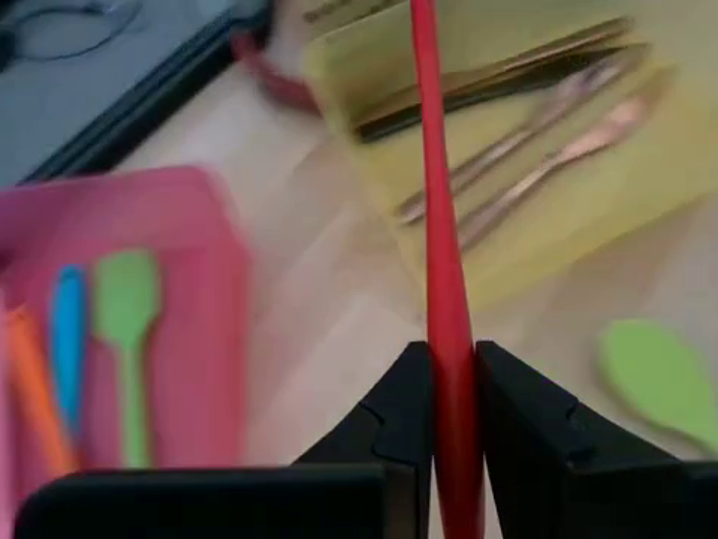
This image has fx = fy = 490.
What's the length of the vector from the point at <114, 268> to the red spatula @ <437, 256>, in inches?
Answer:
11.2
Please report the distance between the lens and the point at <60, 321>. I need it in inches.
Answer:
12.2
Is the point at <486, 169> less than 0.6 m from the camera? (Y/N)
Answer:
Y
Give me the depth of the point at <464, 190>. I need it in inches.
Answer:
12.3
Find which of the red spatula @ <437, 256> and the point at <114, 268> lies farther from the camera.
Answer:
point at <114, 268>
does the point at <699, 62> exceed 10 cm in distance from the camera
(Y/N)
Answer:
Y
